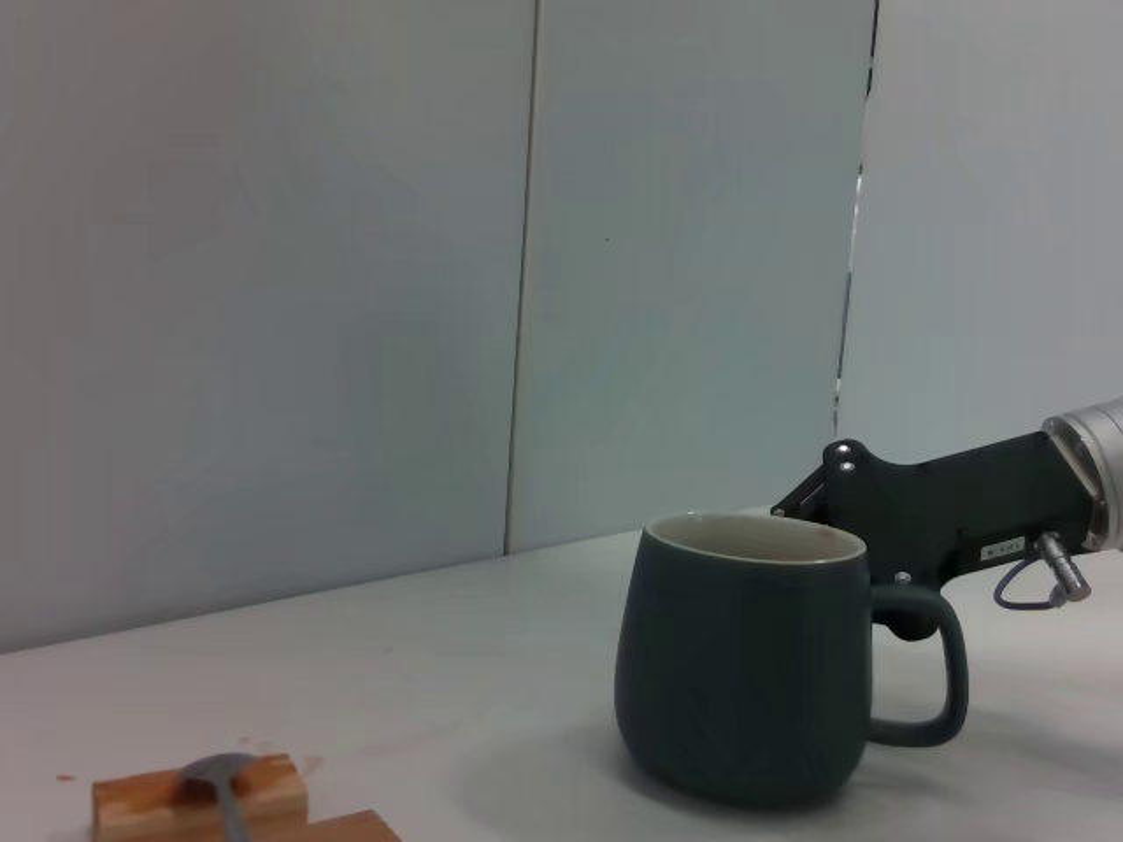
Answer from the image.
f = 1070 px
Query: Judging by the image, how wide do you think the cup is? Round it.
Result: Width-wise, the cup comes in at 12 cm.
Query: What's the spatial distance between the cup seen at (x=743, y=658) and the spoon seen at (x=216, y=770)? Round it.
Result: The 3D distance between the cup seen at (x=743, y=658) and the spoon seen at (x=216, y=770) comes to 16 cm.
